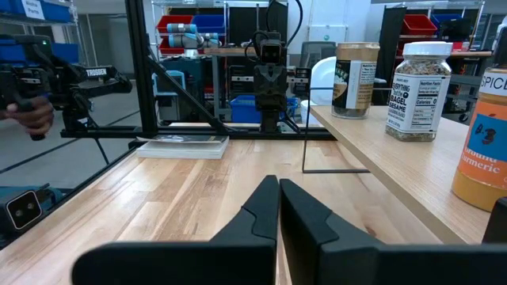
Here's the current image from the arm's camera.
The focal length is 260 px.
1. If this shot were printed on clear film and looked at from the back, would the tan-lidded jar at pixel [356, 54] appear on the right or left of the white lid?
right
2. Spin the picture a full turn in its own plane. Which side of the white lid is the tan-lidded jar at pixel [356, 54] on then, left or right?
left
